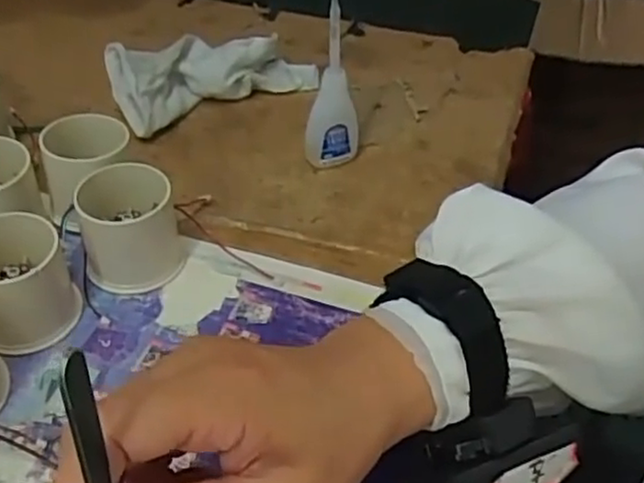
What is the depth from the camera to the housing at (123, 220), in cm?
38.0
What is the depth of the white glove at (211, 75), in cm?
51.3
